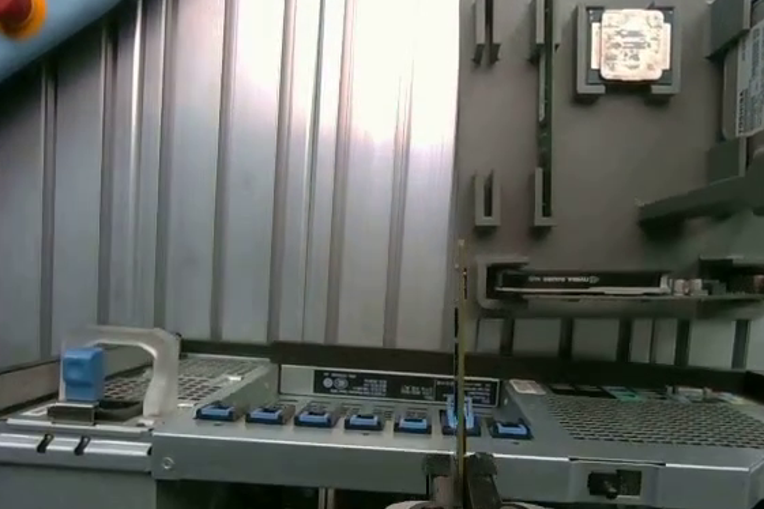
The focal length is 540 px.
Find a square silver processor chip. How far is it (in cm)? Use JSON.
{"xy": [633, 37], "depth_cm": 33.1}
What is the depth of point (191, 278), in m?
0.361
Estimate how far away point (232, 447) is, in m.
0.198
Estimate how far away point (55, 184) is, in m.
0.355
